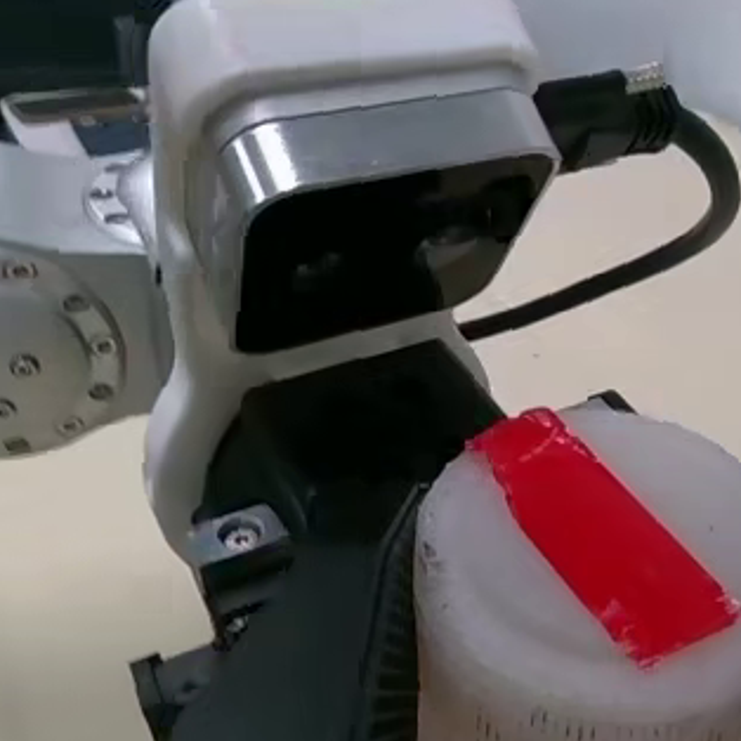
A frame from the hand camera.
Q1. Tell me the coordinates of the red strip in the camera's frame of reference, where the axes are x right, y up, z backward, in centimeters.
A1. (1.2, -1.3, -8.4)

